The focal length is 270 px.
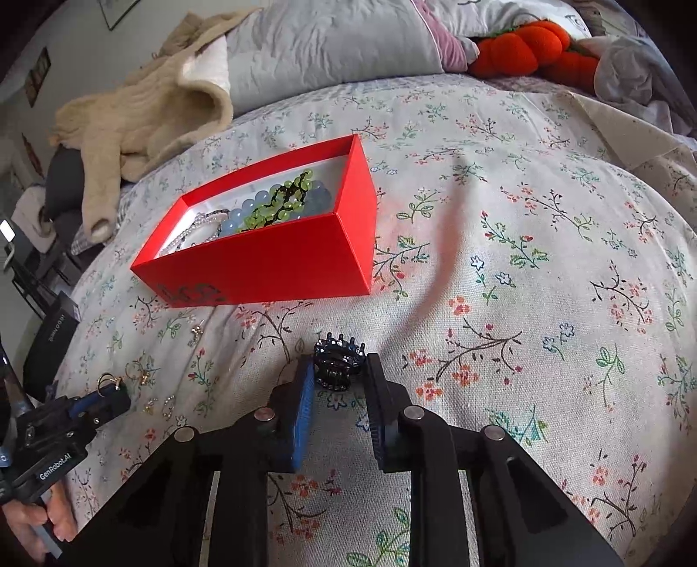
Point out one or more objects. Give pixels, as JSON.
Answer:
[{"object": "pale blue bead bracelet", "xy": [252, 205]}, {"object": "beige garment", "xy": [144, 109]}, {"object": "grey pillow", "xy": [323, 39]}, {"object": "green bead bracelet", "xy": [283, 196]}]

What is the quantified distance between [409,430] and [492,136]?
1.184 ft

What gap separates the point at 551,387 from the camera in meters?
0.087

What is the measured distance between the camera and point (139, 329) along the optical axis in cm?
20.1

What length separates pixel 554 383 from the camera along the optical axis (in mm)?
87

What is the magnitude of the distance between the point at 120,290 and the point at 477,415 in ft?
1.247

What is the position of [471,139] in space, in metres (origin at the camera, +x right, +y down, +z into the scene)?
(0.164, -0.195, 0.267)

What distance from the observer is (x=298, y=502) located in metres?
0.086

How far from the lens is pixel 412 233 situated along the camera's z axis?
0.169 m

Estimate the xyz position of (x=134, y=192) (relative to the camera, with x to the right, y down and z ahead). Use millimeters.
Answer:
(-585, -289, 551)

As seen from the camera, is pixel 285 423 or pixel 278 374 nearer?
pixel 285 423

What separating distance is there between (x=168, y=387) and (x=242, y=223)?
0.127m

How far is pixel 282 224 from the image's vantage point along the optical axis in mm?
113

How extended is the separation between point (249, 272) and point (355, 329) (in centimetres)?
6.7

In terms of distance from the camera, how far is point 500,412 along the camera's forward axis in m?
0.091

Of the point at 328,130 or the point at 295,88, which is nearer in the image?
the point at 328,130

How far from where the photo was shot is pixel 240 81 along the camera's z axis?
542 mm

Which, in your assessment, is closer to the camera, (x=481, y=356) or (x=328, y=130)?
(x=481, y=356)
